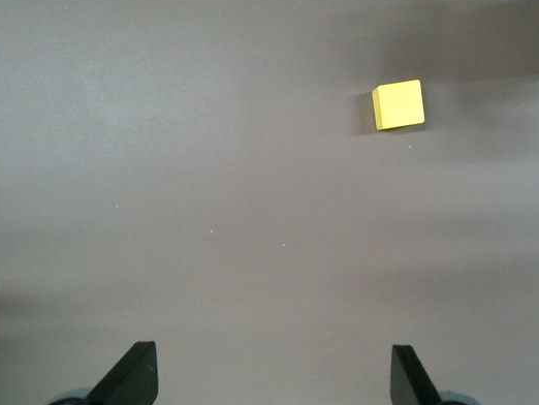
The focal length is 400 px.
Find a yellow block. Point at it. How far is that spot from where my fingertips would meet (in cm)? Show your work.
Where the fingertips would meet: at (277, 354), depth ≈ 16.4 cm
Yellow block: at (397, 101), depth ≈ 46.3 cm
Ahead = object depth - fingertip depth = 46.3 - 16.4 = 29.9 cm
Right of the fingertips ≈ 11.8 cm
Down from the fingertips ≈ -18.4 cm
Straight-line distance = √(ahead² + right² + down²) = √(29.9² + 11.8² + (-18.4)²) = 37.0 cm
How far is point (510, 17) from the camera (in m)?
0.495
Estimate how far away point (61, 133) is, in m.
0.525
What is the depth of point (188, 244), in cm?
54.7
